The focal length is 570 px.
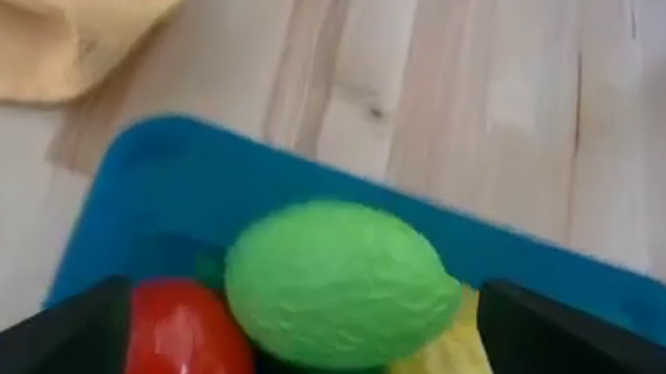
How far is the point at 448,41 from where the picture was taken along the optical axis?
31.0cm

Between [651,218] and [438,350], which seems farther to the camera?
[651,218]

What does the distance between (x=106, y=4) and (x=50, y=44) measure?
3.2cm

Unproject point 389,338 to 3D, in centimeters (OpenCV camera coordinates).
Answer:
(1.5, 4.1, 15.6)

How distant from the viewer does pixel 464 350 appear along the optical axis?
176 mm

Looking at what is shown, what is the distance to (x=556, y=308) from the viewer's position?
0.310ft

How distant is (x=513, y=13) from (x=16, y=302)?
0.968 ft

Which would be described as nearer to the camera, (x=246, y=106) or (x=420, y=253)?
(x=420, y=253)

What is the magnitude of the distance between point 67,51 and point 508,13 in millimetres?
241

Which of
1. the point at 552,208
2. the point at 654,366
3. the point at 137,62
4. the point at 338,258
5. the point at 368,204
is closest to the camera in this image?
the point at 654,366

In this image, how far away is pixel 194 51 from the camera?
0.25 meters

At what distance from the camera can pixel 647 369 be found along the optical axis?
0.07 metres

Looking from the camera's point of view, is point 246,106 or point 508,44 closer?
point 246,106

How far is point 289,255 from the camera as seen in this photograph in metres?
0.15

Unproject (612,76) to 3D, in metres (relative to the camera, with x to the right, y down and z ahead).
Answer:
(0.155, -0.062, 0.345)

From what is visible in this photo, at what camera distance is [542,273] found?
201 mm

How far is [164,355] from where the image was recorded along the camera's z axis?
0.15 m

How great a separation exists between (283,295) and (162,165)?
56mm

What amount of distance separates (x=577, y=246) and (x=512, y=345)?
0.20 metres

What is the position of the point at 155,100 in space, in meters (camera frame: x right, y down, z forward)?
(-0.075, -0.036, 0.234)

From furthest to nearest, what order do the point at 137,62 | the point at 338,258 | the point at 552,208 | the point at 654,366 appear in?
the point at 552,208 > the point at 137,62 > the point at 338,258 > the point at 654,366

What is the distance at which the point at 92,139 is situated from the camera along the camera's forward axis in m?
0.22

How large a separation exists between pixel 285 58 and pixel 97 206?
147mm
